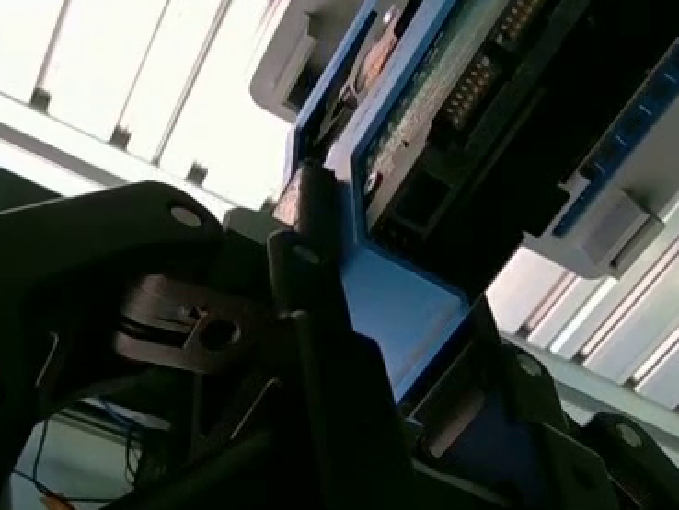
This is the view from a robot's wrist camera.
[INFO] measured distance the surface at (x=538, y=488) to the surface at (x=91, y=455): 1.360 m
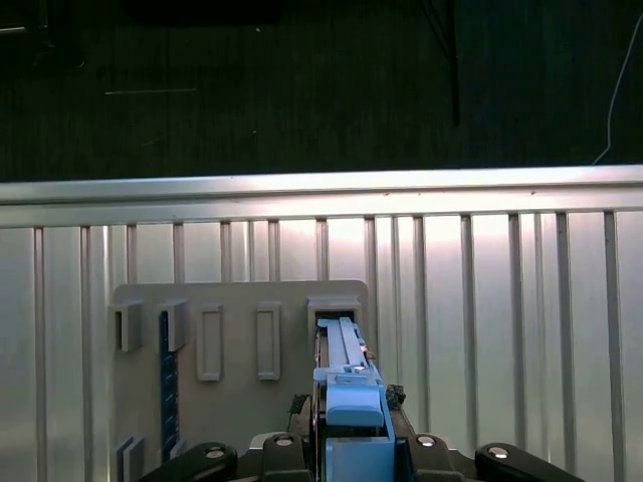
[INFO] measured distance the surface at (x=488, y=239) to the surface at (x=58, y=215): 0.357 m
